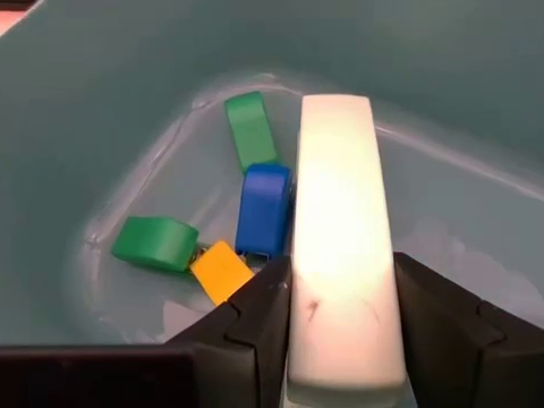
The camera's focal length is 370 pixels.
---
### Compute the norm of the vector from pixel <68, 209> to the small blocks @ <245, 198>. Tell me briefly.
approx 8.3 cm

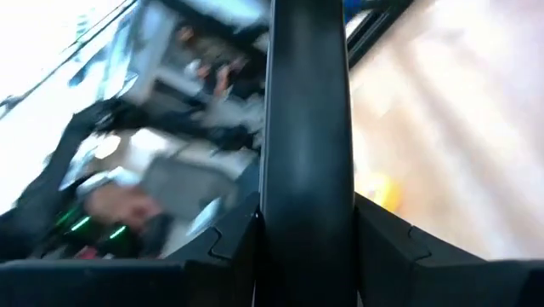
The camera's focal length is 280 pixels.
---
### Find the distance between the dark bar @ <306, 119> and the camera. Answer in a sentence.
The depth is 8.9 cm.

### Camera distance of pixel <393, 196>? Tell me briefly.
Roughly 34.8 cm.

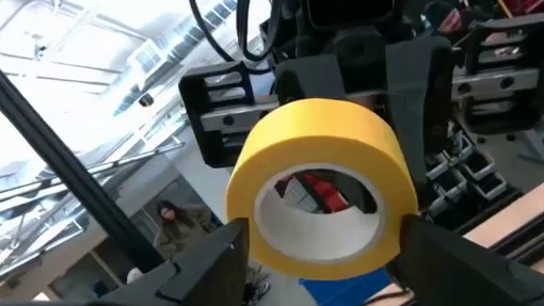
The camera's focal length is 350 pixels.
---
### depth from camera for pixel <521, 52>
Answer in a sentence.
It's 16.1 cm away.

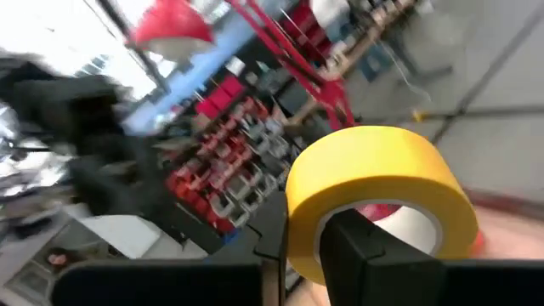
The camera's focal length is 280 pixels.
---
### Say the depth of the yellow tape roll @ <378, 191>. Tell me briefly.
Close to 7.8 cm.

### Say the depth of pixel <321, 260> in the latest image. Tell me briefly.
9.2 cm, roughly.

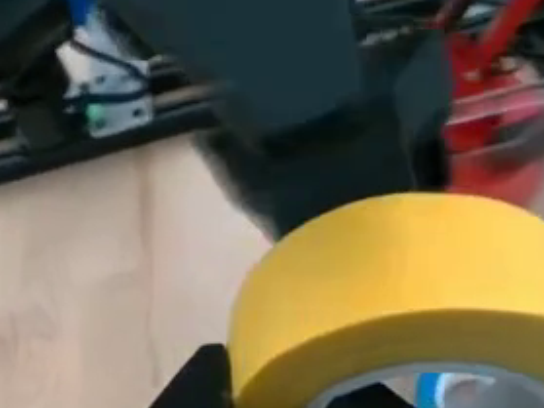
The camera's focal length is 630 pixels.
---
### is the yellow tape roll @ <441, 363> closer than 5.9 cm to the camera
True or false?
False.

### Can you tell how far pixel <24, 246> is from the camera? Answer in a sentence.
It's 46.1 cm away.

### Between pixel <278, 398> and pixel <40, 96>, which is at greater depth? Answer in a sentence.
Pixel <40, 96> is further.

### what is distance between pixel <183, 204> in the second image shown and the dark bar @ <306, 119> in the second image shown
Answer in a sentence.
It comes to 169.8 cm.

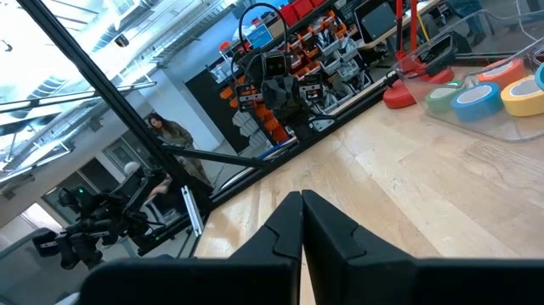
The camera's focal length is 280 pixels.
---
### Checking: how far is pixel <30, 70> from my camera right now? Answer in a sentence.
It's roughly 368.4 cm from the lens.

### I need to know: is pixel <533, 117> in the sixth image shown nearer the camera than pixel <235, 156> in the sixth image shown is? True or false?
True.

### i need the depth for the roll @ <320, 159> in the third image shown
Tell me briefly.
Roughly 9.7 cm.

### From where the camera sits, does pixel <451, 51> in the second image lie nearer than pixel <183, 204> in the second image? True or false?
True.

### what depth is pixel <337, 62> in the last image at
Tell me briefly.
226.7 cm or so.

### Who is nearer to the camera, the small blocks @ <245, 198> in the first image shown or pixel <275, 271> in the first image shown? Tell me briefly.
Pixel <275, 271> in the first image shown.

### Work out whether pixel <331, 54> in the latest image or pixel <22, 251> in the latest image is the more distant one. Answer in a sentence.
Pixel <331, 54> in the latest image is farther.

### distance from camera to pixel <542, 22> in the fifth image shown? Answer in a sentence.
It's 46.4 cm away.

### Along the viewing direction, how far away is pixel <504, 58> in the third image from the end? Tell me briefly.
223.8 cm, roughly.

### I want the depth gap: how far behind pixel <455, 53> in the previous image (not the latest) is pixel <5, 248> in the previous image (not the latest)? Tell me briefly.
by 8.0 cm

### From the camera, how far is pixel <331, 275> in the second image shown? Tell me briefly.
7.8 cm from the camera.

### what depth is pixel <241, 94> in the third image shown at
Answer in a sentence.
Pixel <241, 94> in the third image shown sits about 19.1 cm away.

